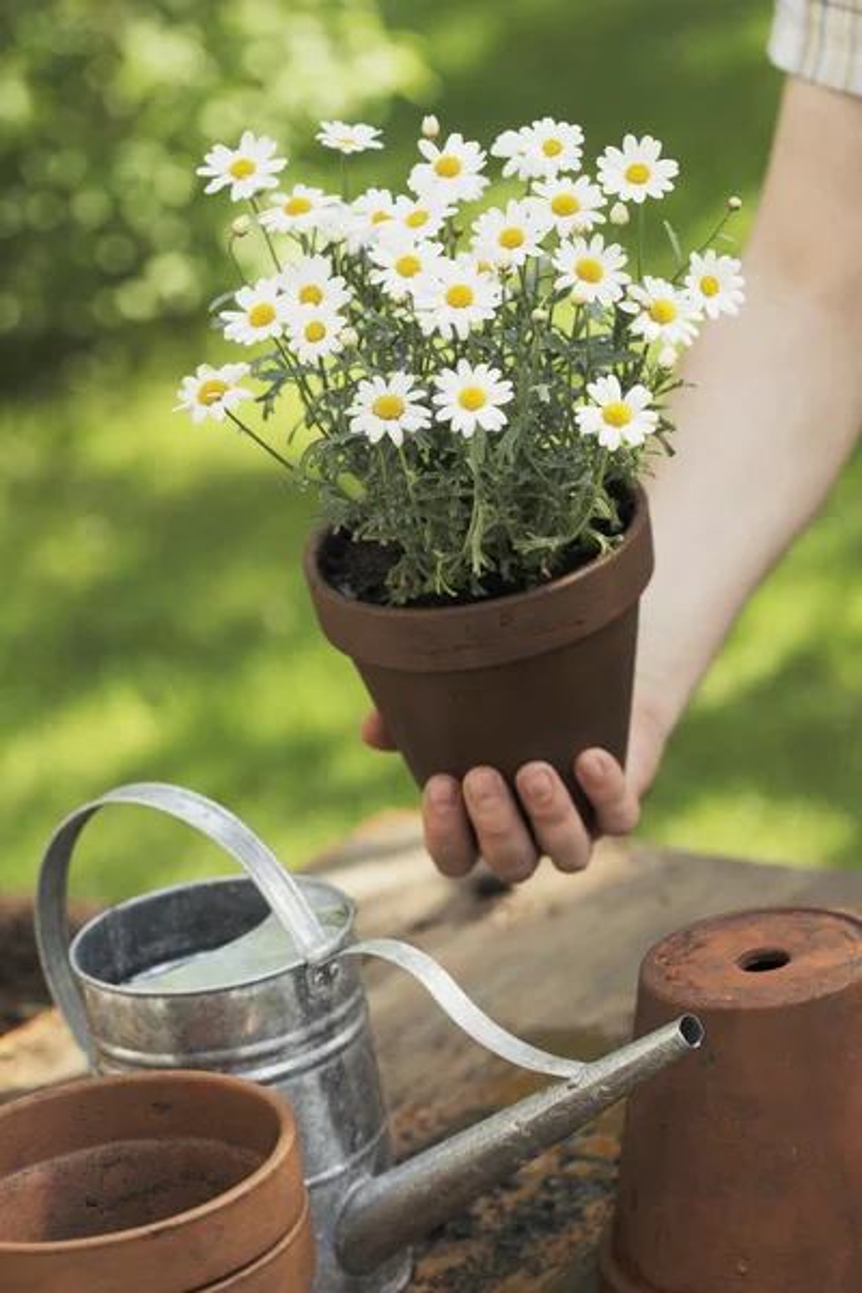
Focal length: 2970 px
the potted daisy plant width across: 7 inches
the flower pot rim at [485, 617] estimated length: 5 inches
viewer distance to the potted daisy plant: 42 inches
